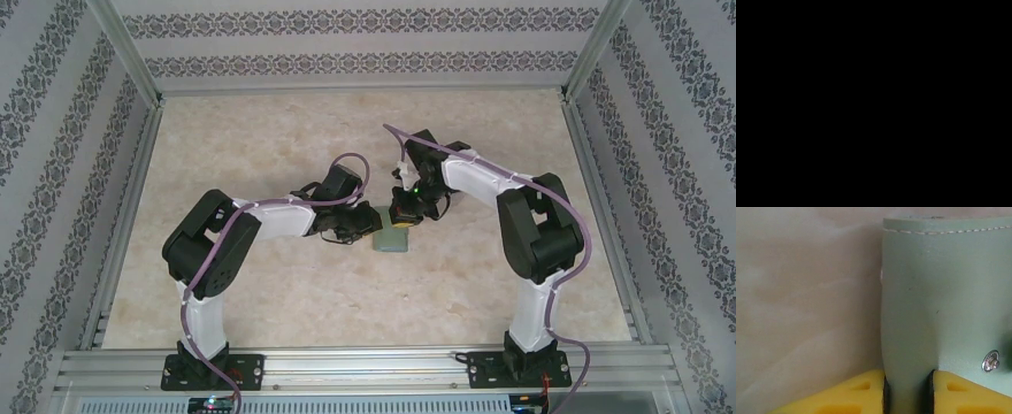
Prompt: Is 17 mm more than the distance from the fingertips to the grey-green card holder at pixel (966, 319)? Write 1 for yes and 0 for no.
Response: 0

